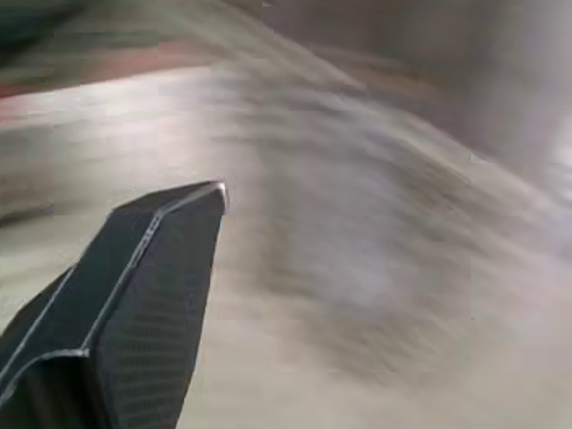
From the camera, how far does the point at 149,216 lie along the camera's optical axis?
8.4 cm

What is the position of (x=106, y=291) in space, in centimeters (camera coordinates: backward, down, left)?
(-7.2, 0.8, 1.9)

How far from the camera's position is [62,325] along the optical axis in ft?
0.22

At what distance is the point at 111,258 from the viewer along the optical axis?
7.6 cm

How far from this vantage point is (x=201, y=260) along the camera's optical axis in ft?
0.32

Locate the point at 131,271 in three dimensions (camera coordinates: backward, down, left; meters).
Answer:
(-0.074, 0.006, 0.017)

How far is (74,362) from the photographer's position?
0.07 m

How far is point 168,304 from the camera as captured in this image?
8.3 cm

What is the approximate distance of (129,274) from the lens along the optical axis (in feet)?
0.24

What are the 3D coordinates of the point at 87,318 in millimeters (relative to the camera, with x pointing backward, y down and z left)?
(-68, 11, 20)

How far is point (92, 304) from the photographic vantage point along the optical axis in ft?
0.23

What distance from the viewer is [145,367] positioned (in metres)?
0.08
